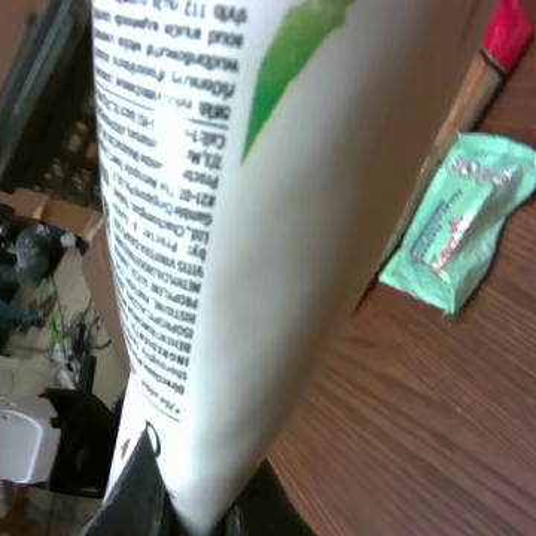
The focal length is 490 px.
Question: Suppose someone pokes the green packet at (492, 171) so it slides left in the picture; does it go away from the centre or toward the centre of the frame?
(A) toward the centre
(B) away from the centre
Answer: A

Question: If the robot finishes with the tube at (273, 101) and moves on to the green packet at (492, 171), is its sideways motion in the image to the left or right?
(A) left
(B) right
Answer: B

Question: To bring the camera into contact with one of the tube at (273, 101) or the green packet at (492, 171), which needs more travel?
(A) the tube
(B) the green packet
Answer: B

Question: A gripper starting at the camera moves straight at a fixed speed. Which of the tube at (273, 101) or the green packet at (492, 171) takes more time to reach?
(A) the green packet
(B) the tube
Answer: A

